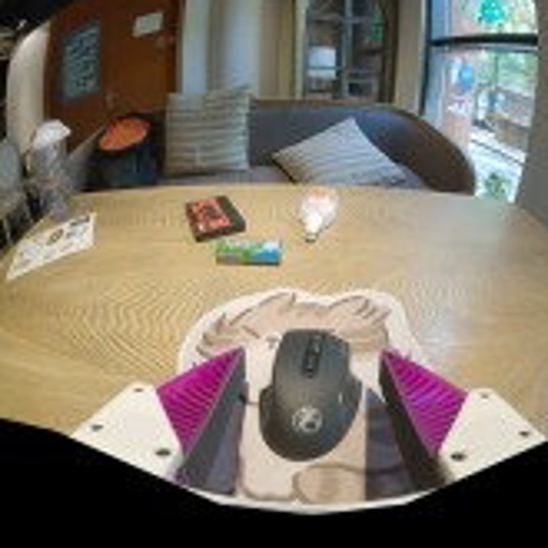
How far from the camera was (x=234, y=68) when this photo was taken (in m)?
2.115

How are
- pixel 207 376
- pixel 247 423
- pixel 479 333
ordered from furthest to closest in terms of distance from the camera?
pixel 479 333 > pixel 247 423 > pixel 207 376

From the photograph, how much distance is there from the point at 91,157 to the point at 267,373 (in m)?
1.539

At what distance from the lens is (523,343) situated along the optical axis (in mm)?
225

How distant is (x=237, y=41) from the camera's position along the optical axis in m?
1.944

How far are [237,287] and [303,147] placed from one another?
3.568 feet

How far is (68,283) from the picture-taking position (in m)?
0.344

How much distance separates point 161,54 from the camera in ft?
6.903

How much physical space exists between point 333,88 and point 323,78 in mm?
123

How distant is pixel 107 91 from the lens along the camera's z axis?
2263mm

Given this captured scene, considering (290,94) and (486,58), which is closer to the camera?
(486,58)

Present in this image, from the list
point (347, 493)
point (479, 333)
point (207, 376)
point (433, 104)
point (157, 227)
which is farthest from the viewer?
point (433, 104)

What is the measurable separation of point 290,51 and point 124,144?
1.858m

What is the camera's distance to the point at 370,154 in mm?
1162

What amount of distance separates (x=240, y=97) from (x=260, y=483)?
4.690ft

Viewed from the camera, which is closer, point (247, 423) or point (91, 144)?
point (247, 423)

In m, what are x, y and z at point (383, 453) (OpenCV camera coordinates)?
(0.075, 0.135, 0.173)

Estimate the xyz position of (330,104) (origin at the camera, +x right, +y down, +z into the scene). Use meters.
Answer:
(0.266, -0.857, 1.277)

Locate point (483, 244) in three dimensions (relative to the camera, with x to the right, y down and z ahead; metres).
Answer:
(0.342, -0.044, 0.388)

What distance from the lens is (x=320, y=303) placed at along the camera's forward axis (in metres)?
0.307

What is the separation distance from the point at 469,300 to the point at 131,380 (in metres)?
0.377

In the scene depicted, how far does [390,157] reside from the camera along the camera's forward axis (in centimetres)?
132.9

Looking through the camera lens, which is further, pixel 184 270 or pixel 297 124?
pixel 297 124
